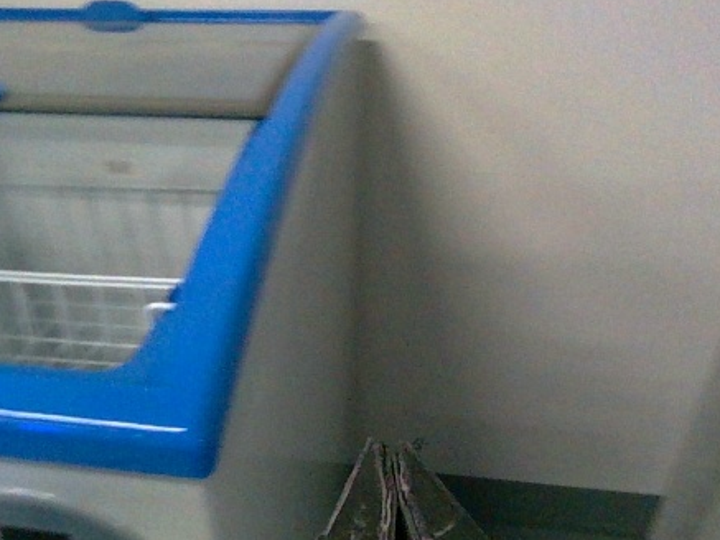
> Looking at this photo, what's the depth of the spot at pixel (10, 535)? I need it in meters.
0.274 m
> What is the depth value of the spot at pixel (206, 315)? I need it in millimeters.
290 mm
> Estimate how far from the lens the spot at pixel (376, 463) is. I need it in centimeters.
8.7 cm
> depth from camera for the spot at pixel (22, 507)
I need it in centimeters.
26.5 cm
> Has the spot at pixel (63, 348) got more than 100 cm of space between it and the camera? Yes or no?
No
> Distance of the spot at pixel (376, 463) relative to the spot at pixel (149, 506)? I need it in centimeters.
20.3 cm
